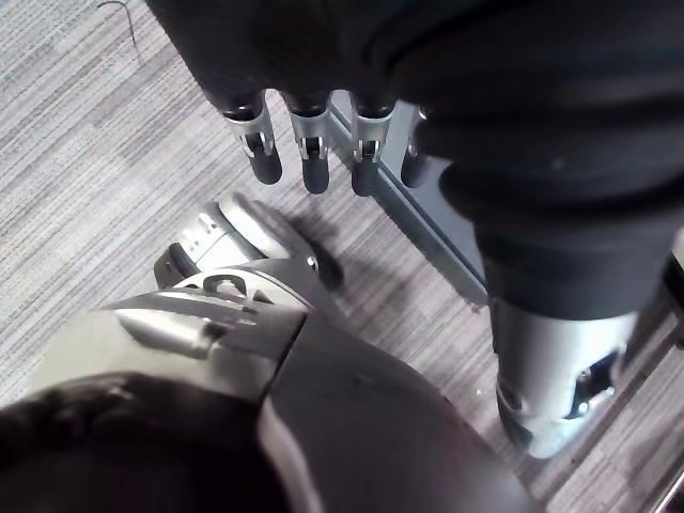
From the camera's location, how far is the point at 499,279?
77 millimetres

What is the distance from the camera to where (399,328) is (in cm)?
56.5

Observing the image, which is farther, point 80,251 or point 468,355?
point 468,355

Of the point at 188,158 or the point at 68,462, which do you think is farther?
the point at 188,158

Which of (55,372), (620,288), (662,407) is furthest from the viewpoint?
(662,407)

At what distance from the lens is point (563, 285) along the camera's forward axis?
0.068 meters

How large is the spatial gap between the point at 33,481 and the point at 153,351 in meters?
0.044

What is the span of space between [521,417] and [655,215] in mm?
68

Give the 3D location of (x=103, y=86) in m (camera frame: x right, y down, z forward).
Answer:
(-0.361, -0.262, 0.472)

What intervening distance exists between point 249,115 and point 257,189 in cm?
41.4

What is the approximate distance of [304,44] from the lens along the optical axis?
0.243ft

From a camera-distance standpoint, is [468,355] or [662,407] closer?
[468,355]

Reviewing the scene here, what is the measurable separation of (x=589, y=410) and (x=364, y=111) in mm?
125

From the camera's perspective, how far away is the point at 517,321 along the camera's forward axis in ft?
0.265

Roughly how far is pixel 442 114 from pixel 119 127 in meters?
0.575

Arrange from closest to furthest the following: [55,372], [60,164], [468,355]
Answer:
[55,372] → [60,164] → [468,355]

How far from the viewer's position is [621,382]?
635 millimetres

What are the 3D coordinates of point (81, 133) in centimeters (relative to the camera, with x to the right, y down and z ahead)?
(-38.9, -19.2, 47.0)

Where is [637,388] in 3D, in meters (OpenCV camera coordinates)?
(0.568, 0.243, 0.643)

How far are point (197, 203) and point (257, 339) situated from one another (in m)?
0.446

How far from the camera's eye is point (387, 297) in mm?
560

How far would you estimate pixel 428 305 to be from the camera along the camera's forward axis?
57.3 cm

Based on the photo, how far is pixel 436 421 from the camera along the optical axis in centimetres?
11.9
